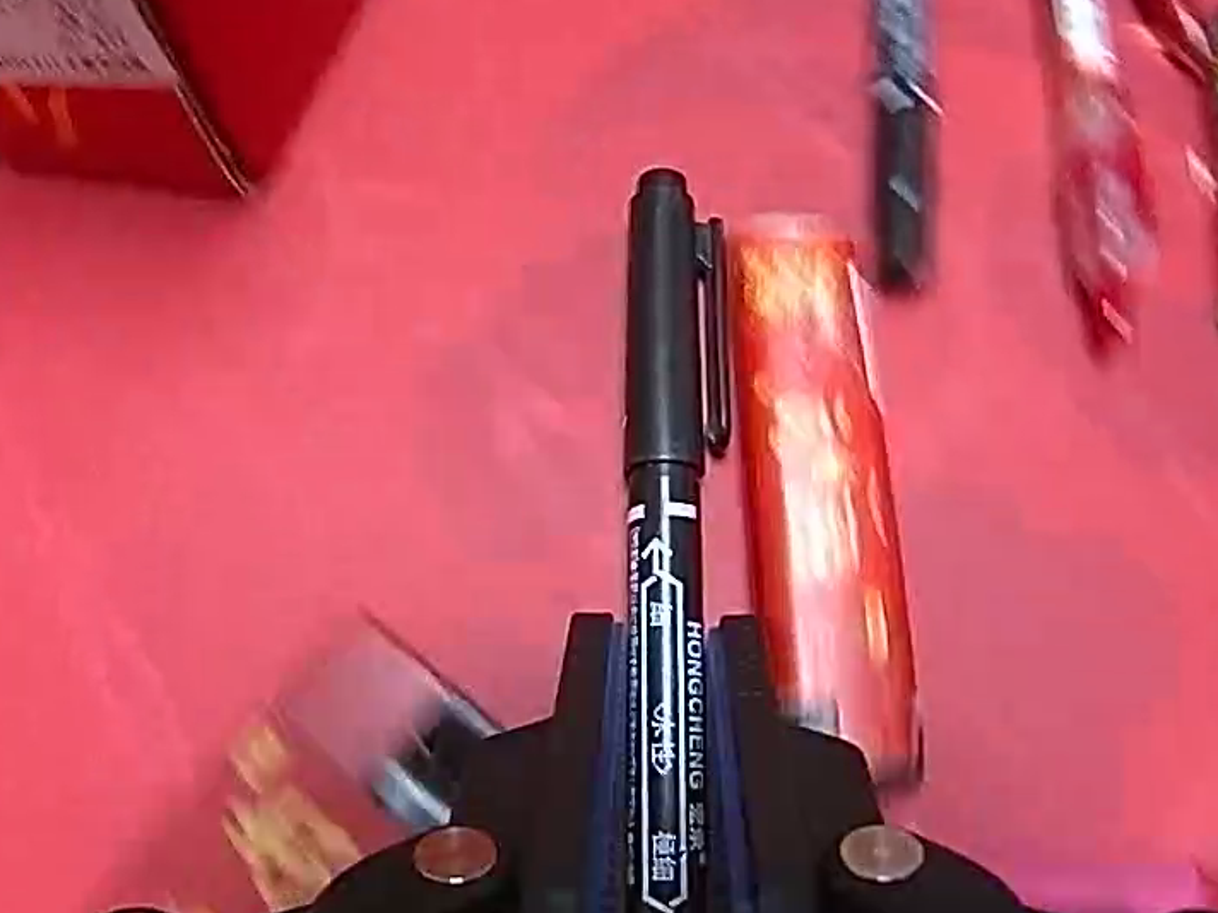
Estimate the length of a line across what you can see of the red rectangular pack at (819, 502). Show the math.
Physical size ≈ 1.9 cm
Opposite edges: (744, 512), (893, 493)
Size in the image = √((893 - 744)² + (512 - 493)²) = 150 px
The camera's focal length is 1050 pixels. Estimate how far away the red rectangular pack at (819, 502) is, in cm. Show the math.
Distance from the camera = focal length × physical size / size in the image = 1050 × 1.9 / 150 = 13.3 cm
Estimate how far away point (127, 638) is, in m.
0.129
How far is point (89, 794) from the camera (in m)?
0.120
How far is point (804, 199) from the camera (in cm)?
15.9
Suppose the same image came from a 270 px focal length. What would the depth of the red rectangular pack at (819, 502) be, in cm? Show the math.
Distance from the camera = focal length × physical size / size in the image = 270 × 1.9 / 150 = 3.4 cm
